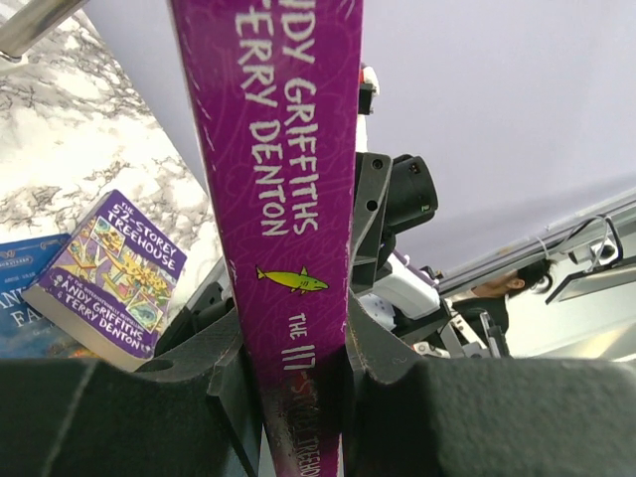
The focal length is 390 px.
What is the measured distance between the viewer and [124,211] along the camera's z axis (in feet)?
1.59

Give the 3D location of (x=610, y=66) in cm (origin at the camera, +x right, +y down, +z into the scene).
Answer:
(47.6, -29.2, 63.4)

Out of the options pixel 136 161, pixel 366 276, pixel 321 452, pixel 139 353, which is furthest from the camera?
pixel 136 161

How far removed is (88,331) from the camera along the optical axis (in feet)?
1.18

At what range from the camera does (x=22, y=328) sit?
0.32 meters

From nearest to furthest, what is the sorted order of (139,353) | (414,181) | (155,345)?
(414,181) < (139,353) < (155,345)

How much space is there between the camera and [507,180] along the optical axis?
725 millimetres

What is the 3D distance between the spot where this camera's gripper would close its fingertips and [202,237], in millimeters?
556

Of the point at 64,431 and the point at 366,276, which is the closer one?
the point at 64,431

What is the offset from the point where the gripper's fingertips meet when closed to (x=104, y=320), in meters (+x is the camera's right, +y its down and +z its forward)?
(-0.204, 0.056, 0.227)

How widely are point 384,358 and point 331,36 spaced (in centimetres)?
5.9

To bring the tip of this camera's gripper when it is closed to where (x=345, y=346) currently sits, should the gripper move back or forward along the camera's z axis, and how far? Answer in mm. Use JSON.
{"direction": "back", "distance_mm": 53}

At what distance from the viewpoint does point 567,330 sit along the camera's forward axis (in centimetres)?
254.1

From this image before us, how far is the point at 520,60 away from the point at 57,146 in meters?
0.70

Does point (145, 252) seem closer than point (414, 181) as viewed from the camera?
No

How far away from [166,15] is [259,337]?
2.453 feet

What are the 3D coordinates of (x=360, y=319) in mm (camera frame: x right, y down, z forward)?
(10, 21, 105)

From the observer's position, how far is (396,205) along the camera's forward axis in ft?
1.18

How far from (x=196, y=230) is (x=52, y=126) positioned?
0.25 m

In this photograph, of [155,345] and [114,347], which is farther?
[155,345]

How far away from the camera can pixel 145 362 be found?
75mm

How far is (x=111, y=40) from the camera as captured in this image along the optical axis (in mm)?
674

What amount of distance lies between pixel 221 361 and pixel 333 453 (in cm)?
6.0

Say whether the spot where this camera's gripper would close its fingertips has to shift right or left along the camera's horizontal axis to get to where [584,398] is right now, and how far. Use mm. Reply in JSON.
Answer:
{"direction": "right", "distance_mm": 29}

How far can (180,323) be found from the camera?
52.3 cm

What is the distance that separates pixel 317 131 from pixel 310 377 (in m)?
0.07

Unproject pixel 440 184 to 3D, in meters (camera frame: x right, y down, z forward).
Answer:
(0.225, -0.111, 0.733)
